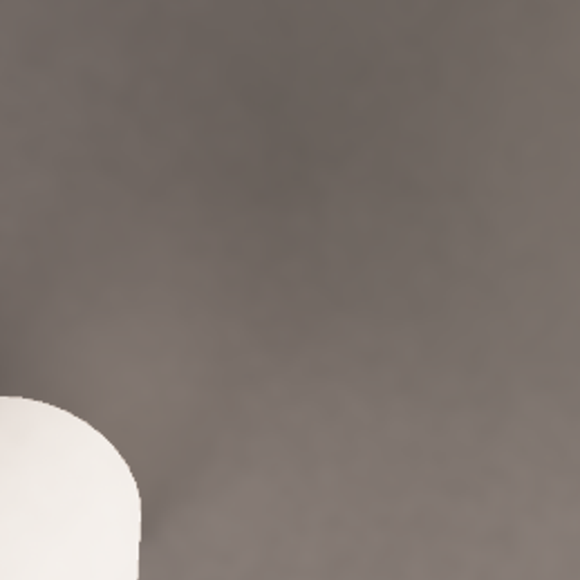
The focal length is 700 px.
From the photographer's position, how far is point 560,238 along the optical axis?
14.5 centimetres

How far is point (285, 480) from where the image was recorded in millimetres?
165

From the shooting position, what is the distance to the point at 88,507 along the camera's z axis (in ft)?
0.438

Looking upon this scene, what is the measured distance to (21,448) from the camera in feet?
0.444

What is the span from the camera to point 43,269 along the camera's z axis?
147 millimetres

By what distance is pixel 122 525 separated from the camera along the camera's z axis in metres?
0.144
